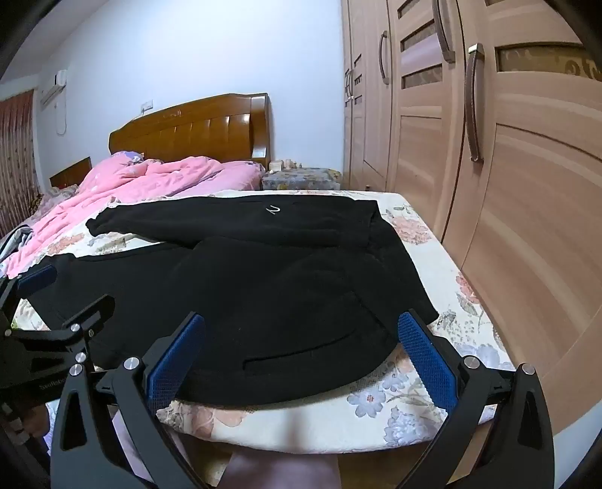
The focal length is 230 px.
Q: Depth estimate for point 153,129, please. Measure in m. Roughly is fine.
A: 1.63 m
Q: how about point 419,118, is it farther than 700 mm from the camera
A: no
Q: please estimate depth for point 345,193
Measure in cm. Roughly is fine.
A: 59 cm
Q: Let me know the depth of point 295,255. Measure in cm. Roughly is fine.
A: 32 cm
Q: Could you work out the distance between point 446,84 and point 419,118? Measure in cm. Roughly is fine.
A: 14 cm
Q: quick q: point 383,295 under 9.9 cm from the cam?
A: no
